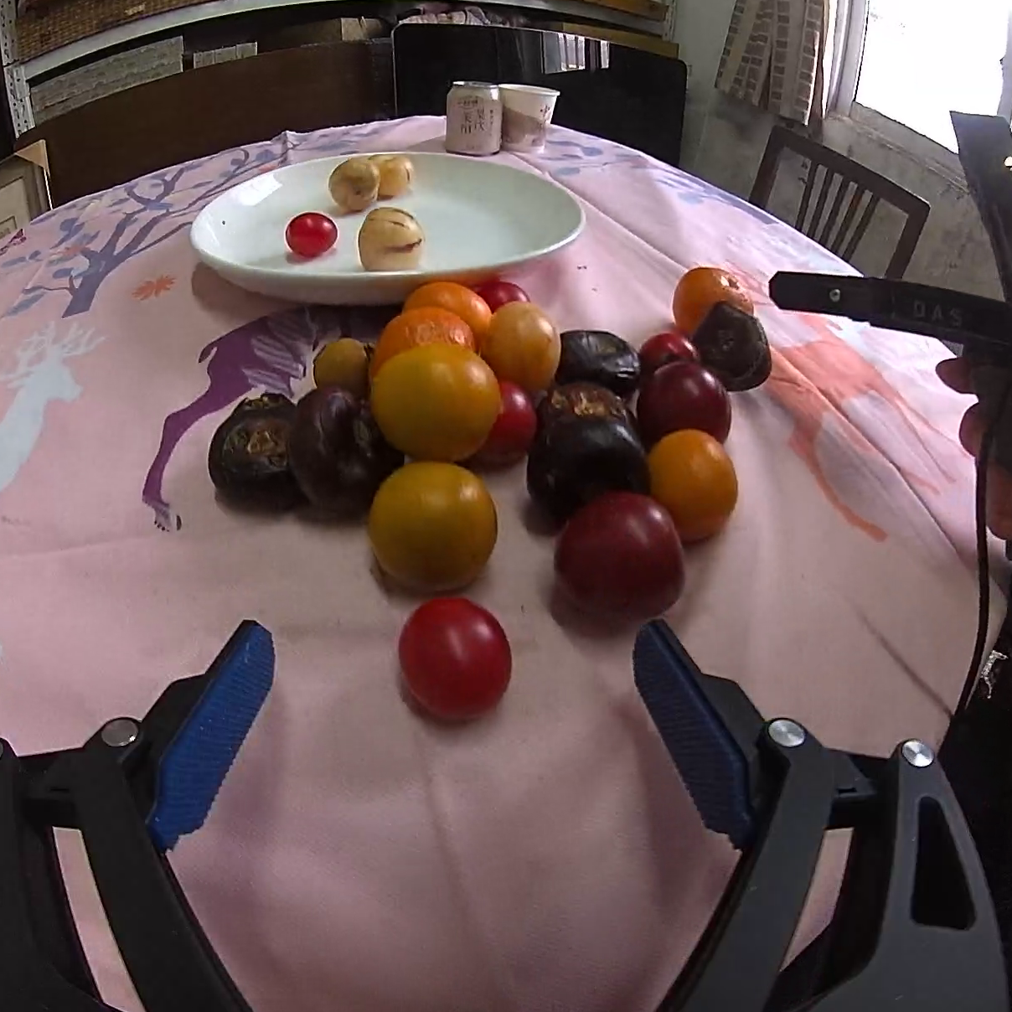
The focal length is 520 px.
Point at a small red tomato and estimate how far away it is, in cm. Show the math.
Location: (454, 658)
Edges: (399, 666), (511, 654)
Size in pixels = sqrt((511 - 399)**2 + (666 - 654)**2) = 113 px
Physical size ~ 2.8 cm
Distance = focal length * physical size / size in pixels = 520 * 2.8 / 113 = 12.9 cm
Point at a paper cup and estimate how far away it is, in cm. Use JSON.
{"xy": [529, 117], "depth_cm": 48.3}
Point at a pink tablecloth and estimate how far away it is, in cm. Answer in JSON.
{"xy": [42, 578], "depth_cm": 14.4}
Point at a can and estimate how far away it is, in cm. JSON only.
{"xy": [473, 117], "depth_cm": 47.0}
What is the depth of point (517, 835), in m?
0.105
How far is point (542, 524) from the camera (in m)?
0.172
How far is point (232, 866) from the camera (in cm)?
9.6
